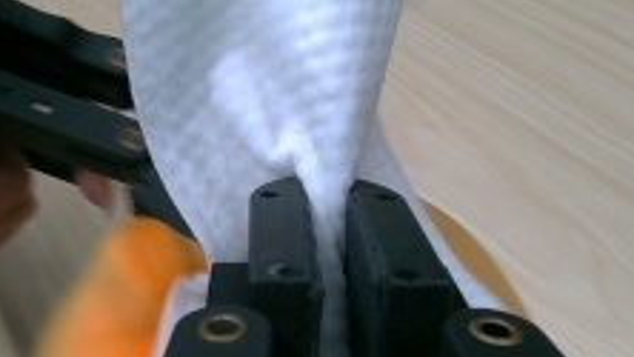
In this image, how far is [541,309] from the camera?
0.23 m

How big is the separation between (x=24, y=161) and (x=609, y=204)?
22.1 centimetres

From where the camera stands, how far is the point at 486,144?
0.940ft

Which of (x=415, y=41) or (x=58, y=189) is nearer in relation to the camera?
(x=58, y=189)

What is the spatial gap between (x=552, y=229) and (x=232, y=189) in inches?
6.91

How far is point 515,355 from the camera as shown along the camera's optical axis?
6.6 cm

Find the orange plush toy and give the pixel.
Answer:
(109, 312)

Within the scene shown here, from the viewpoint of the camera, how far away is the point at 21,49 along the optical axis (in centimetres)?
15.1

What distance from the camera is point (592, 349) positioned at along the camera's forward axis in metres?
0.22

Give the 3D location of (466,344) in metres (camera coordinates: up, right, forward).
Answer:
(-0.018, 0.016, 0.068)

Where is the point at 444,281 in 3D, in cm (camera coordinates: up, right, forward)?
(-1.2, 1.5, 7.6)

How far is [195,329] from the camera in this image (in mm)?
68

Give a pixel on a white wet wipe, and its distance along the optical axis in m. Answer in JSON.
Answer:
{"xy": [261, 55], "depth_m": 0.112}

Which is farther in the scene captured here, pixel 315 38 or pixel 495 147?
pixel 495 147

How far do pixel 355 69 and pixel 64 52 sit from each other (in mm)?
83

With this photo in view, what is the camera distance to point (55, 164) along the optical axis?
0.539ft

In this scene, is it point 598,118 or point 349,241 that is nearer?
point 349,241

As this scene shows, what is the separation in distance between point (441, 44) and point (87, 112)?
235 millimetres

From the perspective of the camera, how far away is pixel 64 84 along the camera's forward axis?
0.512 ft
